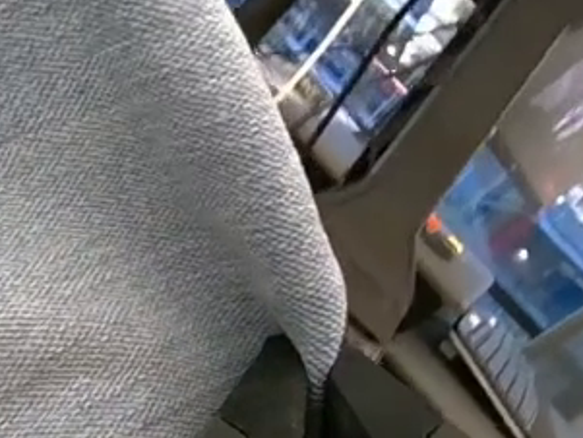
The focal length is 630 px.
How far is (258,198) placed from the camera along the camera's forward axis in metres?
0.103

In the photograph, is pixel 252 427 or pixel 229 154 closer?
pixel 252 427

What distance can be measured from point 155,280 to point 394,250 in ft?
0.679

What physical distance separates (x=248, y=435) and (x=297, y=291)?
0.035m

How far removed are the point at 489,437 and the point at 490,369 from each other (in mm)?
93

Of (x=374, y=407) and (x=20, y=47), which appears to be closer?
(x=374, y=407)

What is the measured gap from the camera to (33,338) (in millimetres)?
109

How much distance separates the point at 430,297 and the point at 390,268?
0.374 metres

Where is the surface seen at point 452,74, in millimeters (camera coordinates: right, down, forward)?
(83, -75, 341)

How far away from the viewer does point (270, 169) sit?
0.336ft

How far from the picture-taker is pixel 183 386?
0.374 feet

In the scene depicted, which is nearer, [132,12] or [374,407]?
[374,407]

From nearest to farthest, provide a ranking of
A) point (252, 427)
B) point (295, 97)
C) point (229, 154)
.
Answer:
point (252, 427) → point (229, 154) → point (295, 97)

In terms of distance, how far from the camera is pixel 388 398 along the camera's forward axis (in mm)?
79

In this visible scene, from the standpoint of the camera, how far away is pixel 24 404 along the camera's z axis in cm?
10.9

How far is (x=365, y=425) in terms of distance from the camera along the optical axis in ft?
0.233

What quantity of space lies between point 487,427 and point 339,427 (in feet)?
2.037

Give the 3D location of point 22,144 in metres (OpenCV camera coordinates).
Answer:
(-0.051, -0.014, 0.115)

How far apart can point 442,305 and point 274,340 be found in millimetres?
595

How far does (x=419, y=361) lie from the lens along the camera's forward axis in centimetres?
63.2

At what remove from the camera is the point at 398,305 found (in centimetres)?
30.0

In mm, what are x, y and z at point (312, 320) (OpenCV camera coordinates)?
(3, 16, 99)

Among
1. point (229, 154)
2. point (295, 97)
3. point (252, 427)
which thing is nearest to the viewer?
point (252, 427)
